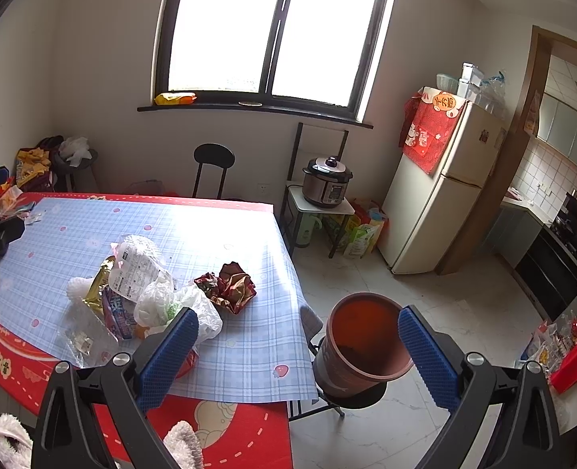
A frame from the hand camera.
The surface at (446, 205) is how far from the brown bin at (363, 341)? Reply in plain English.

Straight-line distance, the brown bin at (363, 341) to the surface at (446, 205): 4.0 ft.

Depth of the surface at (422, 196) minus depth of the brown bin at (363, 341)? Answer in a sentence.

The surface at (422, 196) is farther from the camera than the brown bin at (363, 341) by 2.5 ft.

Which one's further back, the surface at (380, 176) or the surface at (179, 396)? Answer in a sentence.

Of the surface at (380, 176) and the surface at (179, 396), the one farther from the camera is the surface at (380, 176).

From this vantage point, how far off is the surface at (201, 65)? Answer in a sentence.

In camera coordinates, the surface at (201, 65) has a depth of 4.1 ft.

